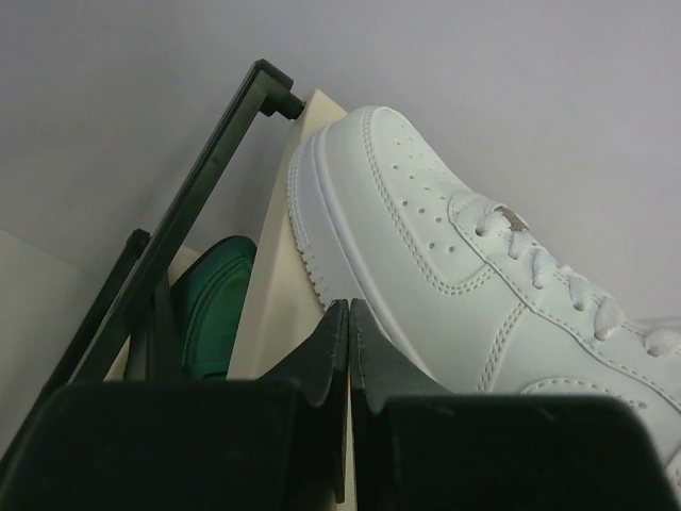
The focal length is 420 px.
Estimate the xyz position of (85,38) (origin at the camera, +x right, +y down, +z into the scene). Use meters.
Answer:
(-0.199, -0.166, 0.314)

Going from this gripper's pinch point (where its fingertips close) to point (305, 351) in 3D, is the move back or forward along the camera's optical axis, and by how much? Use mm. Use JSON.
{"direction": "back", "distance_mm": 54}

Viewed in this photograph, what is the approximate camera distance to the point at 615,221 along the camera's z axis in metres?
0.358

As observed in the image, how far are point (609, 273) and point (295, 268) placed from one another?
14.14 inches

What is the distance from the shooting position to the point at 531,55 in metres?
0.272

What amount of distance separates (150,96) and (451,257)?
0.303m

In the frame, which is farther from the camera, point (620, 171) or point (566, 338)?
point (620, 171)

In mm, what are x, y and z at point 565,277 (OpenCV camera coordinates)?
(79, 8, 149)

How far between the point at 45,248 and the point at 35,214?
2.19 inches

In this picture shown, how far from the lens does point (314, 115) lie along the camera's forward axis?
9.29 inches

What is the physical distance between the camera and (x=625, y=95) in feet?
0.922

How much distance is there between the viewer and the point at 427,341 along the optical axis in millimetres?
149

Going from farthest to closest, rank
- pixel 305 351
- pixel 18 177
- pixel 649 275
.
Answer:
pixel 18 177 → pixel 649 275 → pixel 305 351

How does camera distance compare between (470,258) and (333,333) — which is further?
(470,258)

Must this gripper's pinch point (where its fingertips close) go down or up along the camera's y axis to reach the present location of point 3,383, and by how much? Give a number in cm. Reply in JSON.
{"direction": "down", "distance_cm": 11.4}

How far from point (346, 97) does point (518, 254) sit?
0.690ft

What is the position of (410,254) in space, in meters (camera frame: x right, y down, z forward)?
(0.024, 0.000, 0.155)

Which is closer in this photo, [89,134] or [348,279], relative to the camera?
[348,279]

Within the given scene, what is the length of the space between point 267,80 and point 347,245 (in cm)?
12.0

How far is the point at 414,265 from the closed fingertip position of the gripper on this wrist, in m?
0.029

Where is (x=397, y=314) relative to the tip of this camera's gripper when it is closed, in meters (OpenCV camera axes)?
(0.018, 0.002, 0.004)

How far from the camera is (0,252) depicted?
48.4 cm

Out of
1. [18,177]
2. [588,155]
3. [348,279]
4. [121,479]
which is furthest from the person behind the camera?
[18,177]

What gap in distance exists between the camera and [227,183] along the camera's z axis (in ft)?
1.235

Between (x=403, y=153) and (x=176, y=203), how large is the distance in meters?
0.131

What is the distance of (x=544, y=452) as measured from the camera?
30 millimetres

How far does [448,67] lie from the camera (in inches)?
11.23
